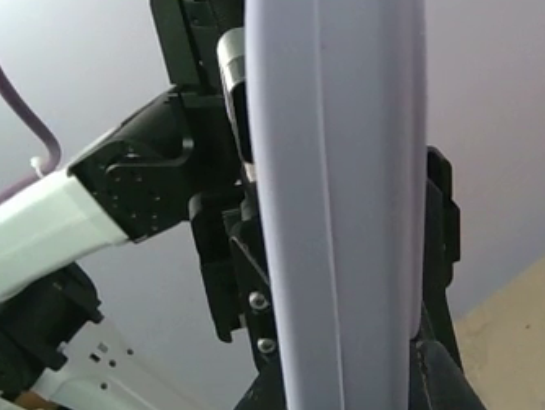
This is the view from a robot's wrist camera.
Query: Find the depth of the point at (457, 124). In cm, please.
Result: 74.9
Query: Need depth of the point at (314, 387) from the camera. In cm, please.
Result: 6.2
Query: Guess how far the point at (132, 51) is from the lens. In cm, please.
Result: 75.8
